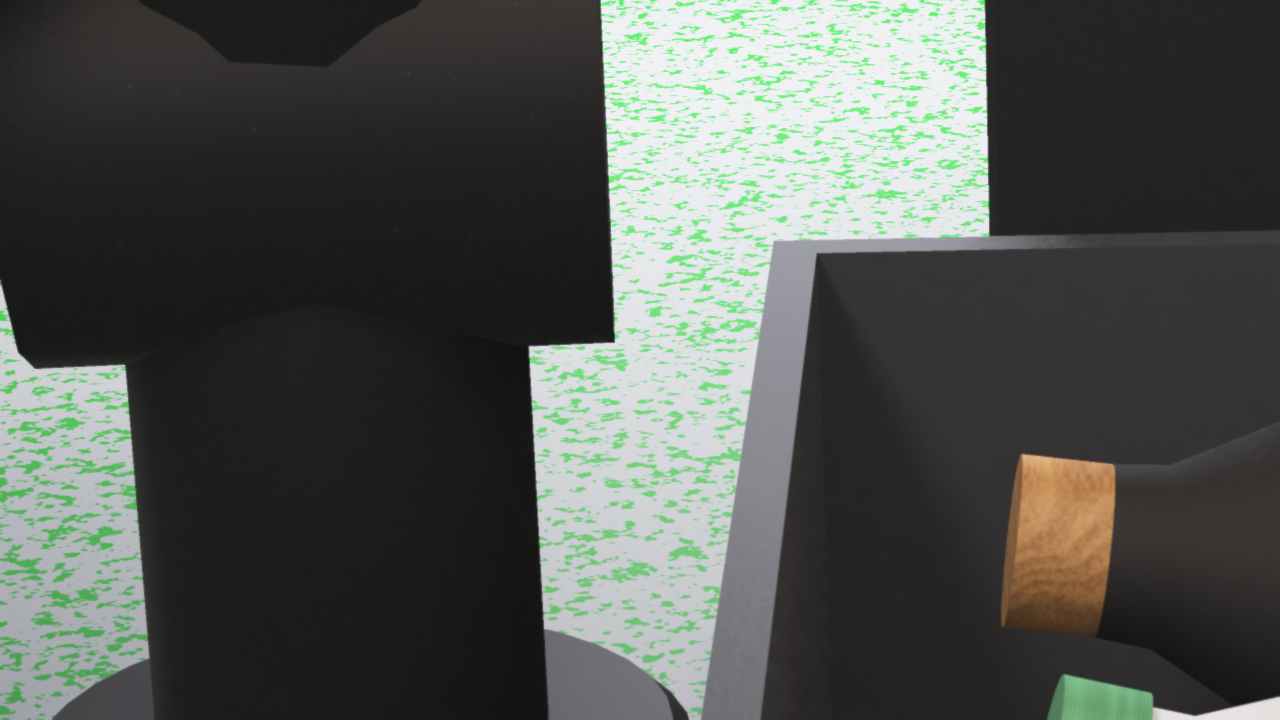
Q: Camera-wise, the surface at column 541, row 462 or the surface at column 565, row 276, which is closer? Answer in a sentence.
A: Looking at the surface at column 541, row 462 and the surface at column 565, row 276, what sits nearer the lens is the surface at column 565, row 276.
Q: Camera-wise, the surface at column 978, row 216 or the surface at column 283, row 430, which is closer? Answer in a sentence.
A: Looking at the surface at column 978, row 216 and the surface at column 283, row 430, what sits nearer the lens is the surface at column 283, row 430.
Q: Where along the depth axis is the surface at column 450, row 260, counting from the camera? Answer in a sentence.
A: The camera sees the surface at column 450, row 260 at a depth of 857 mm.
